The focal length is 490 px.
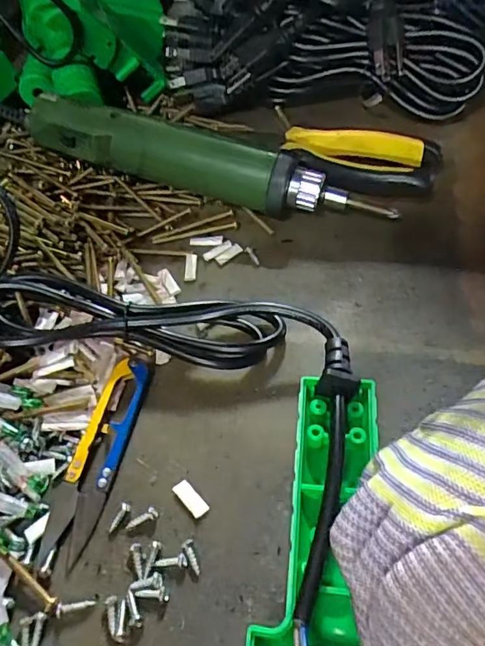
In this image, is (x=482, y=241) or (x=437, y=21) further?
(x=437, y=21)

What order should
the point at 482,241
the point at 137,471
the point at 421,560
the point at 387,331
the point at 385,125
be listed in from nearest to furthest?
the point at 421,560, the point at 137,471, the point at 387,331, the point at 482,241, the point at 385,125

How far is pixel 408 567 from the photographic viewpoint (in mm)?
115

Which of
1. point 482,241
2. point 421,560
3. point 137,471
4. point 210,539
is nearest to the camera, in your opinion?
point 421,560

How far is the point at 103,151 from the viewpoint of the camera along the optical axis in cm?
31.7

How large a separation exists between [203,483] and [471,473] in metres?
0.13

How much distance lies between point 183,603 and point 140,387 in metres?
0.10

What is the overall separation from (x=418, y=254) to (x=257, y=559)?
0.20 m

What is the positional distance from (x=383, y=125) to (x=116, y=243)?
229mm

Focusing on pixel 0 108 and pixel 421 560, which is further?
pixel 0 108

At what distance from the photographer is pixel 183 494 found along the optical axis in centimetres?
22.5

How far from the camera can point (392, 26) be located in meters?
0.34

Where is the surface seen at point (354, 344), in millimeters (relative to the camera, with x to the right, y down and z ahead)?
(60, 11, 265)

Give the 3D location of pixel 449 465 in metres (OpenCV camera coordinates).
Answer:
(0.057, 0.039, 0.135)

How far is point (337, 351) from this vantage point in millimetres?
227

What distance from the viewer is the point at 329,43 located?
36.4cm

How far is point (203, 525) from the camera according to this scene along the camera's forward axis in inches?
8.53

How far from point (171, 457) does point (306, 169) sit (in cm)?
19.0

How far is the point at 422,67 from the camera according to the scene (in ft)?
1.19

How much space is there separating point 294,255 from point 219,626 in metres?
0.20

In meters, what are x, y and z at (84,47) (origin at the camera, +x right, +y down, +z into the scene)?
(-0.114, -0.200, 0.357)

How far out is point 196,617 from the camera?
7.73 inches

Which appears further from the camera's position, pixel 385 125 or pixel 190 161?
pixel 385 125
